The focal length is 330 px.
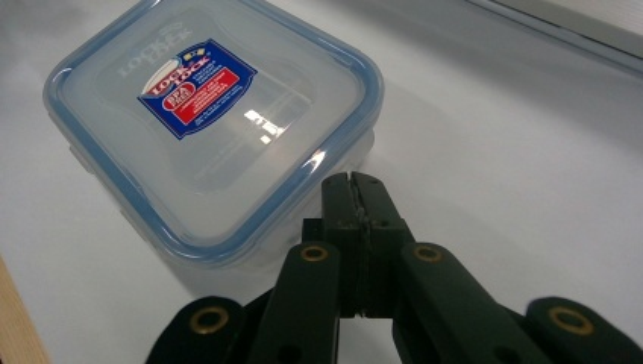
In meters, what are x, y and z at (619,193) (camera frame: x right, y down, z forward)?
(0.121, 0.005, 0.132)

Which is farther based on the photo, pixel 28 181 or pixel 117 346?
pixel 28 181

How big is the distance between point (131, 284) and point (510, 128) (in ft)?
0.616

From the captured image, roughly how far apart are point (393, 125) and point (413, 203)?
0.042 meters

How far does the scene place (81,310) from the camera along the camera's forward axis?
0.148m

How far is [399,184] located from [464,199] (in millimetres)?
28

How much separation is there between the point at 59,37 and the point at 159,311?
217 mm

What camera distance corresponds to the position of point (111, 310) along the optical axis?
0.145 m

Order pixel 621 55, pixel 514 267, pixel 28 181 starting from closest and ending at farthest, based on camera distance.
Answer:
1. pixel 514 267
2. pixel 621 55
3. pixel 28 181

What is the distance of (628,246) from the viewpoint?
12.4 centimetres

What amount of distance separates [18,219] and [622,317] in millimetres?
274

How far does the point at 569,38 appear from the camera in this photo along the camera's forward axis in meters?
0.161

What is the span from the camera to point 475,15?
0.181 metres

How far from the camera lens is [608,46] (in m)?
0.153

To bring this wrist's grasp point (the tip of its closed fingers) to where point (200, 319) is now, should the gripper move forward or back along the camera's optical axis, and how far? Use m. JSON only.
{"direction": "back", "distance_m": 0.057}

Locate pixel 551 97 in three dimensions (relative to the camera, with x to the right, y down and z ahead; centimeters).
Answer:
(10.9, -4.0, 15.4)

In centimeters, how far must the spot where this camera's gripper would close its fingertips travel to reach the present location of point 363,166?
4.6

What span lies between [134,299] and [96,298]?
0.019m

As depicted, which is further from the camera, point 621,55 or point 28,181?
point 28,181

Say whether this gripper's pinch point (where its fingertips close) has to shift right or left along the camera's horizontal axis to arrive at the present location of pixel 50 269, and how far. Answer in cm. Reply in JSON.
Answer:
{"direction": "left", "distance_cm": 14.0}

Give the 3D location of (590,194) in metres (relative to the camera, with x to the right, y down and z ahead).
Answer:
(0.110, 0.005, 0.134)

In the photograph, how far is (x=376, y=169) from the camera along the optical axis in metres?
0.153

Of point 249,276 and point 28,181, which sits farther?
point 28,181

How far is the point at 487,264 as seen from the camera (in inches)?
5.07

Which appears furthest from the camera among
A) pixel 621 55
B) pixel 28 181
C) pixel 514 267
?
pixel 28 181

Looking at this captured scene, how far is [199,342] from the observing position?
51mm

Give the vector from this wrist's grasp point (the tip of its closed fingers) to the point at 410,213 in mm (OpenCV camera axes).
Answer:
(30, 7, 30)
